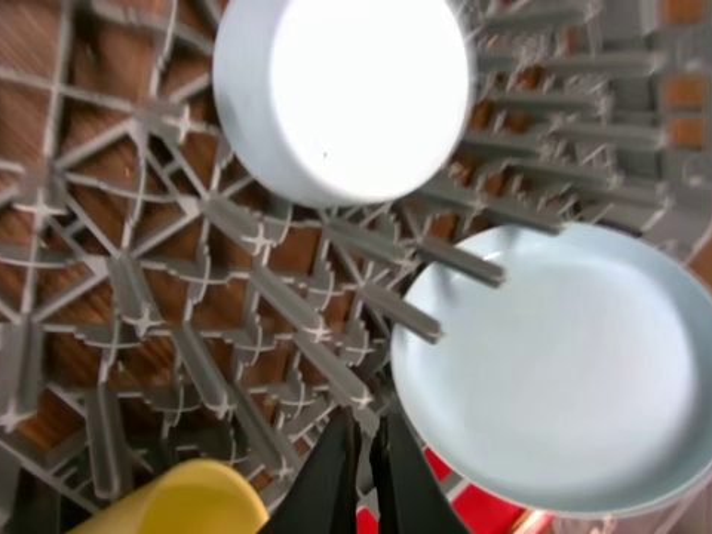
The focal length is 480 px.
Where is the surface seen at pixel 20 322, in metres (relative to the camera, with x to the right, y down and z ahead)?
(-0.155, 0.026, 0.225)

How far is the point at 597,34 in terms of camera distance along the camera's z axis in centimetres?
35.3

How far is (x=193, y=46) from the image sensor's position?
0.735 feet

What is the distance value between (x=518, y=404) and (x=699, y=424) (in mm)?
88

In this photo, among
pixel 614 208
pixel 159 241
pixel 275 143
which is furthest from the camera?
pixel 614 208

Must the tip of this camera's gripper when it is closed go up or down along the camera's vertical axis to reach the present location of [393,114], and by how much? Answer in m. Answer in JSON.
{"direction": "up", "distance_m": 0.097}

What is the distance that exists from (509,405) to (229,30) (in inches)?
9.29

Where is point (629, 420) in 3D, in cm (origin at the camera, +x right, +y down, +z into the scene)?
(14.6, 8.2, 25.0)

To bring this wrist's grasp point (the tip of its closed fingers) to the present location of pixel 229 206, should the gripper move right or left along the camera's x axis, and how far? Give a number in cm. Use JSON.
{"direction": "left", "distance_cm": 6.0}

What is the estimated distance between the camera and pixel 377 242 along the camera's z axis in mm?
247

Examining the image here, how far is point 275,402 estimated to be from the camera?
0.32 meters

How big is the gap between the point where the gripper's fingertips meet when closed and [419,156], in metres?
0.15

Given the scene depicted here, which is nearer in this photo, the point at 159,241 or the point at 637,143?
the point at 159,241

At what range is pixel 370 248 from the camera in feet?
0.81

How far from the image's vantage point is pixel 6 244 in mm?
221

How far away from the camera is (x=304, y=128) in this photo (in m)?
0.19

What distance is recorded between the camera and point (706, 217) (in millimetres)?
371

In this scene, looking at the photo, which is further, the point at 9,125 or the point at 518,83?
the point at 518,83

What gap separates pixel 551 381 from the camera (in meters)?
0.28

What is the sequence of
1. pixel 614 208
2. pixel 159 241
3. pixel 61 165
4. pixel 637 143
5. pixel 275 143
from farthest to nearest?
pixel 614 208 > pixel 637 143 > pixel 159 241 > pixel 61 165 > pixel 275 143

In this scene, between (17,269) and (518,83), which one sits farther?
(518,83)

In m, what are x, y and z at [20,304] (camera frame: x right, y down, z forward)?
(-0.158, 0.018, 0.230)

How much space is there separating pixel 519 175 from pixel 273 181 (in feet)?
0.72

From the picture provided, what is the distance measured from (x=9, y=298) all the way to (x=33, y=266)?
0.078ft

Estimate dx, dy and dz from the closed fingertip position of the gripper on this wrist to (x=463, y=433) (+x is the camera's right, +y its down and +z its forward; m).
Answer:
(0.058, 0.059, 0.170)

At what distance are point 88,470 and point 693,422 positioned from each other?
322 millimetres

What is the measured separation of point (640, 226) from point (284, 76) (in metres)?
0.35
